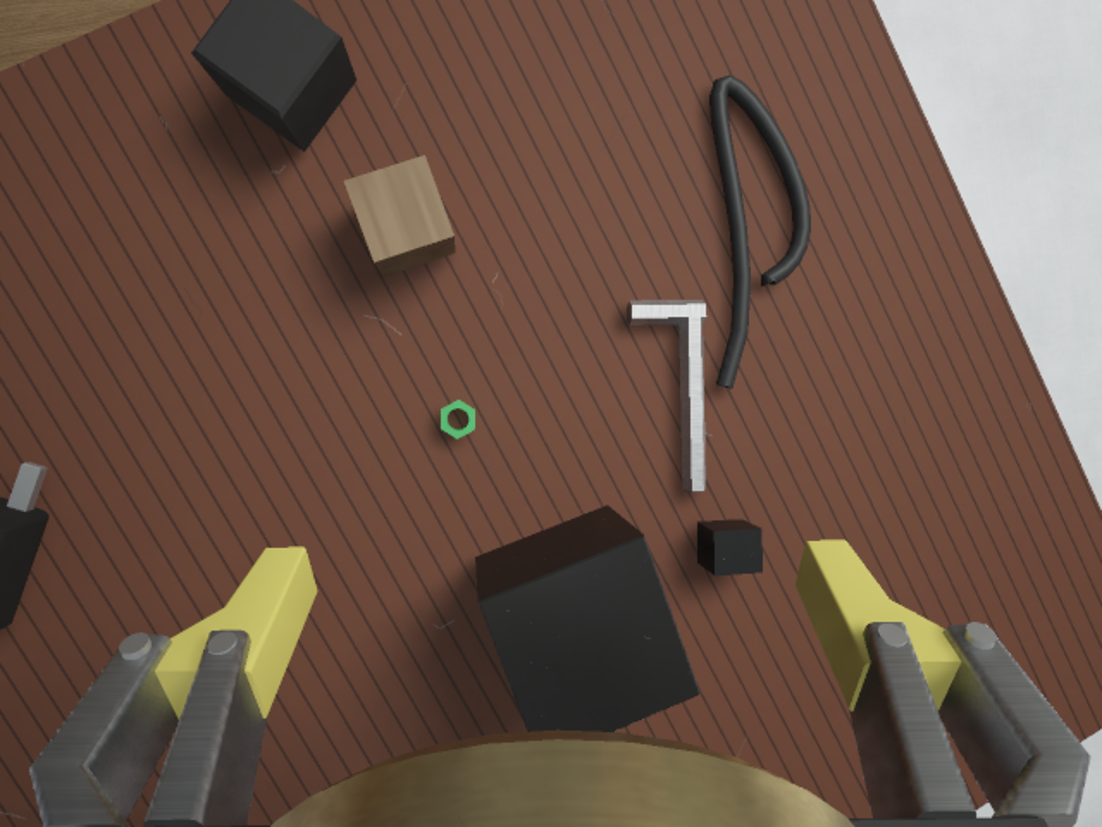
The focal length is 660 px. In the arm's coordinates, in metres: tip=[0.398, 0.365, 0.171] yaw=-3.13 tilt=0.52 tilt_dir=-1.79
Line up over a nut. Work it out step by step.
Nut: at (458, 431)
Going straight down, the gripper lands at: (514, 485)
Gap right in the picture ≈ -0.021 m
Gap up in the picture ≈ 0.022 m
Picture right, in the arm's axes = (cos(yaw), sin(yaw)) = (cos(-3.13), sin(-3.13)) = (-1.000, -0.012)
Picture up, in the arm's axes = (-sin(yaw), cos(yaw)) = (0.012, -1.000)
Move = gap right × picture right + gap up × picture up = -0.021 × (-1.000, -0.012) + 0.022 × (0.012, -1.000) = (0.021, -0.022) m
New position = tip + move = (0.398, 0.365) + (0.021, -0.022) = (0.419, 0.343) m
Length of the move = √(0.021² + (-0.022)²) = 0.030 m
Lined up to begin with (within 0.02 m)? 0.030 ≥ 0.02, so no
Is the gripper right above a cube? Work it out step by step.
Cube: at (584, 626)
Going straight down, the gripper lands at: (514, 485)
Gap right in the picture ≈ 0.018 m
Gap up in the picture ≈ -0.037 m
Picture right, in the arm's axes = (cos(yaw), sin(yaw)) = (cos(-3.13), sin(-3.13)) = (-1.000, -0.012)
Picture up, in the arm's axes = (-sin(yaw), cos(yaw)) = (0.012, -1.000)
Move = gap right × picture right + gap up × picture up = 0.018 × (-1.000, -0.012) + (-0.037) × (0.012, -1.000) = (-0.018, 0.037) m
New position = tip + move = (0.398, 0.365) + (-0.018, 0.037) = (0.380, 0.402) m
Length of the move = √((-0.018)² + 0.037²) = 0.041 m
Lined up (within 0.02 m)? 0.041 ≥ 0.02, so no
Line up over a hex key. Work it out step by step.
Hex key: at (689, 376)
Going straight down, the gripper lands at: (514, 485)
Gap right in the picture ≈ 0.069 m
Gap up in the picture ≈ 0.042 m
Picture right, in the arm's axes = (cos(yaw), sin(yaw)) = (cos(-3.13), sin(-3.13)) = (-1.000, -0.012)
Picture up, in the arm's axes = (-sin(yaw), cos(yaw)) = (0.012, -1.000)
Move = gap right × picture right + gap up × picture up = 0.069 × (-1.000, -0.012) + 0.042 × (0.012, -1.000) = (-0.068, -0.043) m
New position = tip + move = (0.398, 0.365) + (-0.068, -0.043) = (0.330, 0.322) m
Length of the move = √((-0.068)² + (-0.043)²) = 0.080 m
Lined up to begin with (within 0.02 m)? 0.080 ≥ 0.02, so no
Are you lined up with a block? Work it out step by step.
Block: at (730, 547)
Going straight down, the gripper lands at: (514, 485)
Gap right in the picture ≈ 0.082 m
Gap up in the picture ≈ -0.024 m
Picture right, in the arm's axes = (cos(yaw), sin(yaw)) = (cos(-3.13), sin(-3.13)) = (-1.000, -0.012)
Picture up, in the arm's axes = (-sin(yaw), cos(yaw)) = (0.012, -1.000)
Move = gap right × picture right + gap up × picture up = 0.082 × (-1.000, -0.012) + (-0.024) × (0.012, -1.000) = (-0.082, 0.023) m
New position = tip + move = (0.398, 0.365) + (-0.082, 0.023) = (0.316, 0.388) m
Length of the move = √((-0.082)² + 0.023²) = 0.085 m
Lined up (within 0.02 m)? 0.085 ≥ 0.02, so no
